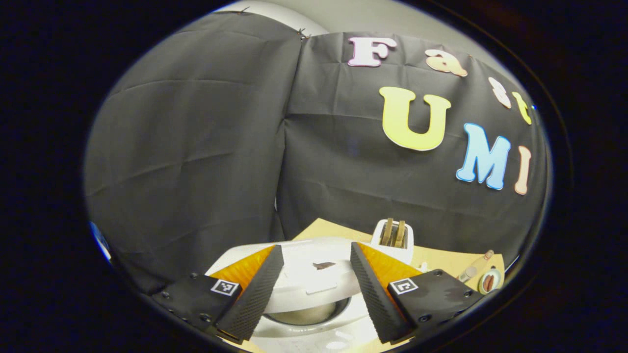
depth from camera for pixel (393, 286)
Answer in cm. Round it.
6 centimetres

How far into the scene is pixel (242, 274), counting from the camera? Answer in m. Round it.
0.08 metres

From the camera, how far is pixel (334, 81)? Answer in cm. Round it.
71 centimetres

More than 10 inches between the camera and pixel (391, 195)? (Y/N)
Y

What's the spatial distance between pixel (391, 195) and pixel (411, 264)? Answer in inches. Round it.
16 inches

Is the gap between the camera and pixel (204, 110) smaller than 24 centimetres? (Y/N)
N

